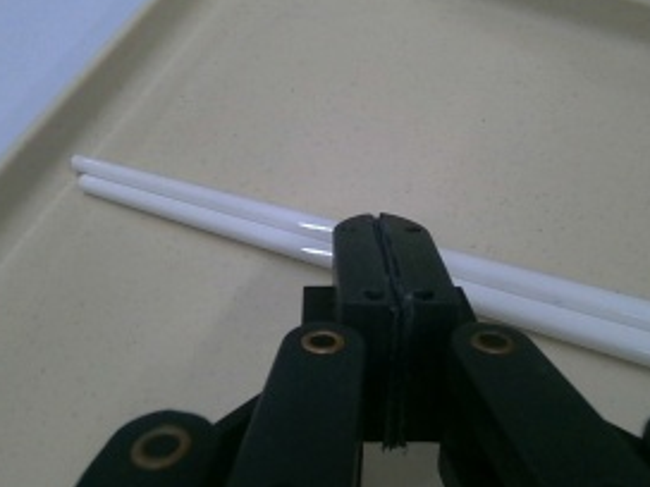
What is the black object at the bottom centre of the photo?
a robot gripper

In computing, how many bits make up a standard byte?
eight bits

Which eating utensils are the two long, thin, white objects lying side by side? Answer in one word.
chopsticks

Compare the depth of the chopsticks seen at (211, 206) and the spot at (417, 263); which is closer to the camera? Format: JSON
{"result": "spot at (417, 263)"}

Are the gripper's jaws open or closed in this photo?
closed

